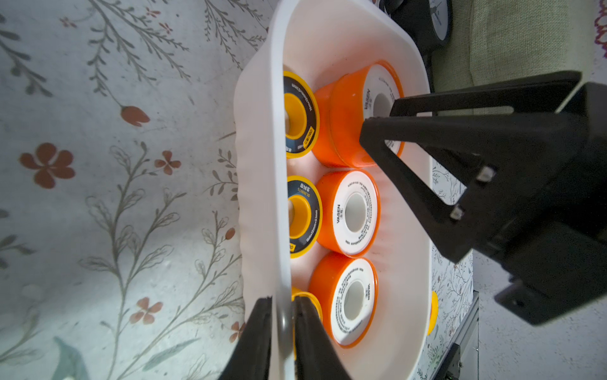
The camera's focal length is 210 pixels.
Which has the lower depth value, the spot at (82, 53) or the spot at (214, 98)?
A: the spot at (214, 98)
B: the spot at (82, 53)
B

Say which is more distant from the camera: the spot at (414, 136) or the spot at (540, 23).
A: the spot at (540, 23)
B: the spot at (414, 136)
A

Please report the distance between the lens and the spot at (455, 299).
A: 18.8in
B: 9.2in
A

